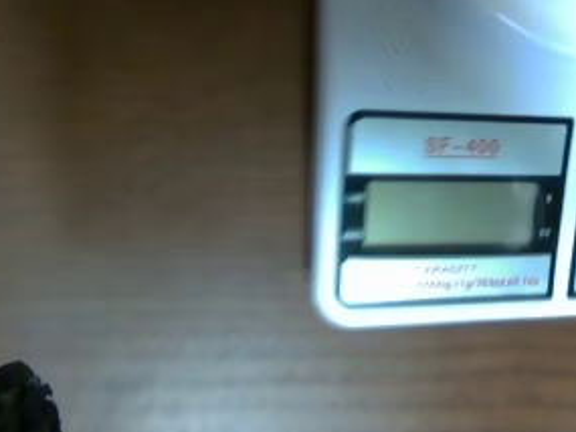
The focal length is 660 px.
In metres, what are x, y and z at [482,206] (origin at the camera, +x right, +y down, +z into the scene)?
(0.056, -0.003, 0.184)

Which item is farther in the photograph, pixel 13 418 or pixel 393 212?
pixel 393 212

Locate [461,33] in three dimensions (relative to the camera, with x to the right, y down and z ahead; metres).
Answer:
(0.047, -0.049, 0.171)

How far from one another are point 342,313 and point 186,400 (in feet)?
0.173

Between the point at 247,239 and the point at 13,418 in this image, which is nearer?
the point at 13,418

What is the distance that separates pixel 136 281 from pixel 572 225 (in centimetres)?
12.8

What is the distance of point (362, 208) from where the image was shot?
17.8 cm

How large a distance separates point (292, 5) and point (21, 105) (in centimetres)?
7.8

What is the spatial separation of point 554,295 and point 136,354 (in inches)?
4.90

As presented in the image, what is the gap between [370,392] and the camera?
206 mm

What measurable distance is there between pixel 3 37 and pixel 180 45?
0.045m

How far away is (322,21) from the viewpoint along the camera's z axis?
6.70 inches

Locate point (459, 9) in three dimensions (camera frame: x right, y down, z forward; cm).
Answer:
(4.6, -5.6, 17.0)

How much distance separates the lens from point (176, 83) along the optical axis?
7.29 inches

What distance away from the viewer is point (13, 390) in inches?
3.75

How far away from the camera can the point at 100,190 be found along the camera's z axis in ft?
0.611

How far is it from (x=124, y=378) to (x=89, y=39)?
9.4cm

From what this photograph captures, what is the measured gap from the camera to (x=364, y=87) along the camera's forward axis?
0.560 feet

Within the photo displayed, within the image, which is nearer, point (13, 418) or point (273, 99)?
point (13, 418)

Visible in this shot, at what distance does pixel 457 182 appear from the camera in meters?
0.180

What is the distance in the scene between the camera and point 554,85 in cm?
17.7
